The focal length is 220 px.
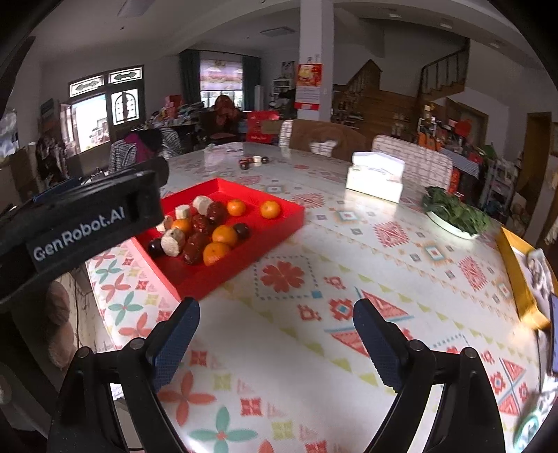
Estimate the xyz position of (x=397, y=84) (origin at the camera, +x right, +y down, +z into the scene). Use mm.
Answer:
(2642, -3386, 3148)

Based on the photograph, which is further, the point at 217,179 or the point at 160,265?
the point at 217,179

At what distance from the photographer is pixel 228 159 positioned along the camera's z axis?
725mm

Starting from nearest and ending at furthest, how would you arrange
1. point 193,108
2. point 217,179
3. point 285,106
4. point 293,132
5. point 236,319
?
point 236,319 → point 217,179 → point 293,132 → point 285,106 → point 193,108

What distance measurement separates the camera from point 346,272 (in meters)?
0.268

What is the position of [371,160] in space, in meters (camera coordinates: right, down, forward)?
(0.238, -0.198, 0.465)

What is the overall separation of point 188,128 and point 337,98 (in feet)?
8.778

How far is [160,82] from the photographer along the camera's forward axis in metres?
3.538

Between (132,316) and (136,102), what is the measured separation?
5462mm

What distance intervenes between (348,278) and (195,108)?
4227mm

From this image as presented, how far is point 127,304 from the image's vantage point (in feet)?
0.683

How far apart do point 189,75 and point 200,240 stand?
602.4 cm

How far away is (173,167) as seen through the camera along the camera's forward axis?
2.176 feet

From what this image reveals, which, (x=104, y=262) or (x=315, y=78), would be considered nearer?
(x=104, y=262)

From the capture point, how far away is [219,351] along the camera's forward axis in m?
0.177

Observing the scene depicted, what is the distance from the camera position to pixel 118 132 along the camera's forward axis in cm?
341.0

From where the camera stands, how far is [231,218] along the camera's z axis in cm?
36.7

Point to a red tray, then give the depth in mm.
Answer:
(279, 223), 295 mm
